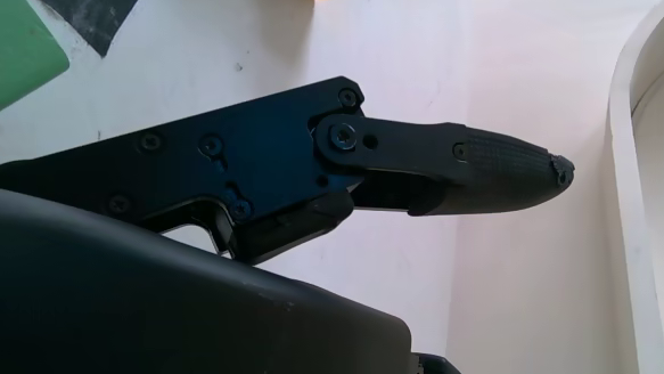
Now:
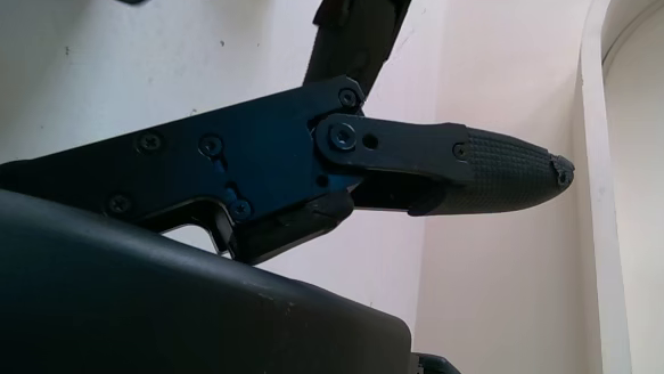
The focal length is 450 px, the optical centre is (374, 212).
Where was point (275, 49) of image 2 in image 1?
hidden
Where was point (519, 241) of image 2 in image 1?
[551, 300]
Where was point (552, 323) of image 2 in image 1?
out of view
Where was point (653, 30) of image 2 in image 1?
out of view
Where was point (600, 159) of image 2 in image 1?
[635, 216]
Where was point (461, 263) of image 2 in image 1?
[489, 322]
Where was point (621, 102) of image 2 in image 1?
[652, 155]
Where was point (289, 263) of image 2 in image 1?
hidden
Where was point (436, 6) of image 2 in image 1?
[463, 62]
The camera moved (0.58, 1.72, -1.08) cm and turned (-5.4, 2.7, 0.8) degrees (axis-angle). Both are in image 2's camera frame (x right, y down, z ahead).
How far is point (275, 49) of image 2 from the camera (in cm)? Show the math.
Match in image 1: hidden, so can't triangulate
Estimated depth ≈ 28.5 cm
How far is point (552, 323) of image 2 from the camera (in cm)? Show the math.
Match in image 1: out of view, so can't triangulate
Estimated depth ≈ 61.5 cm
